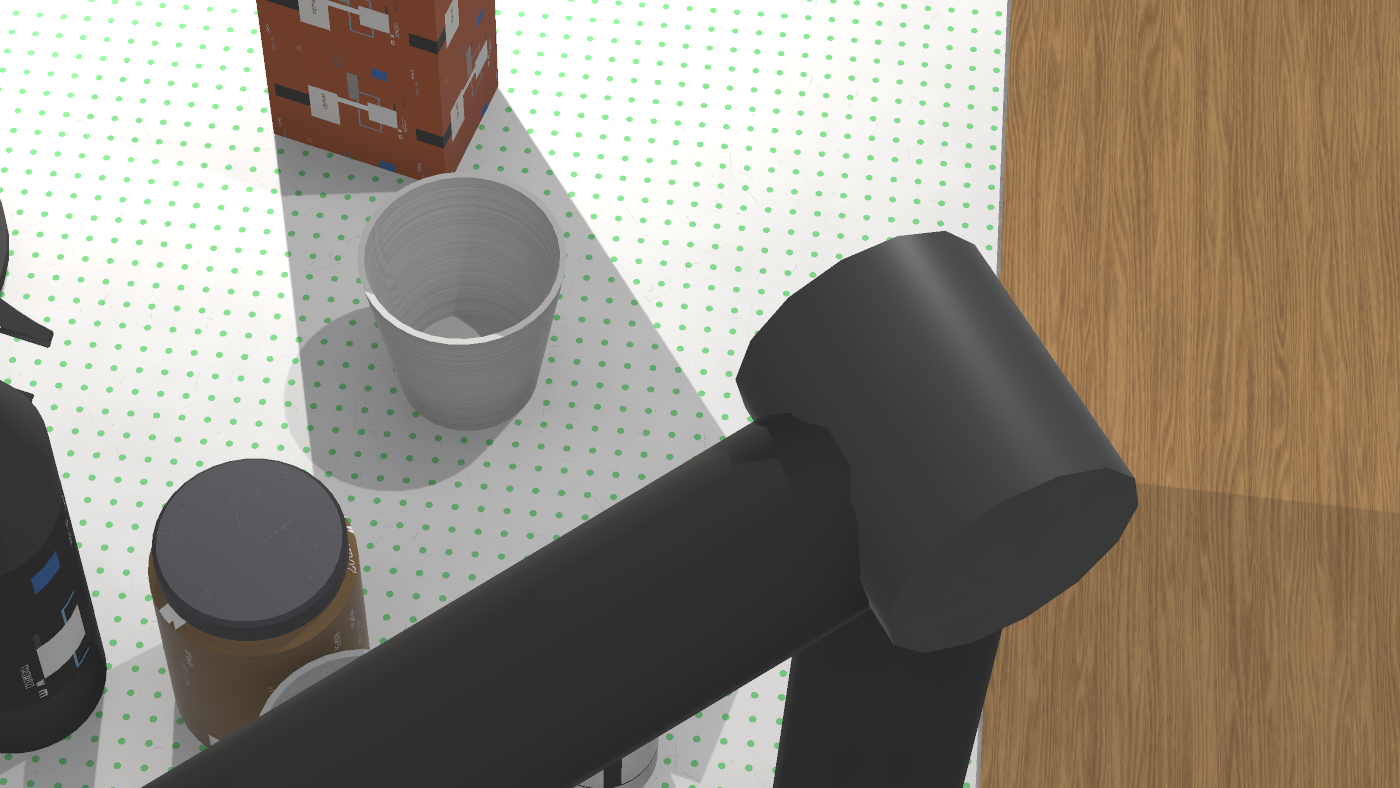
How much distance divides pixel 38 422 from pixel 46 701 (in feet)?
0.525

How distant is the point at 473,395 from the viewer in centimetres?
154.7

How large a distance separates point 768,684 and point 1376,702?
0.928m

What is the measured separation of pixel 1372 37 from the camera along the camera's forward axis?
2.640m

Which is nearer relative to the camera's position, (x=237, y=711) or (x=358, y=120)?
(x=237, y=711)

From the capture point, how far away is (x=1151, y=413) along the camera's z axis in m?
2.456

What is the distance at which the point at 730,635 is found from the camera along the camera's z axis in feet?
2.613

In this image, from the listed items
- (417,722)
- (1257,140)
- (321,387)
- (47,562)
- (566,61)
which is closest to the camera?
(417,722)

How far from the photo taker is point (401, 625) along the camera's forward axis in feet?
5.017

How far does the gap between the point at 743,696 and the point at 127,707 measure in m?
0.268

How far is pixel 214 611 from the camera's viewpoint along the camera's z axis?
138.7 centimetres

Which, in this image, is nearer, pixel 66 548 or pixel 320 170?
pixel 66 548

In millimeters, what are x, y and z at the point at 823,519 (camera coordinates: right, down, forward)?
(28, 29, 794)

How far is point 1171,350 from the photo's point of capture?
2.485 m

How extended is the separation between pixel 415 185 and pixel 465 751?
2.535 feet

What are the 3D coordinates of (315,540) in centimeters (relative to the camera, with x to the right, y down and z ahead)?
(-15.6, 5.9, 140.5)

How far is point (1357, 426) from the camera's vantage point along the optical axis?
2.454 meters
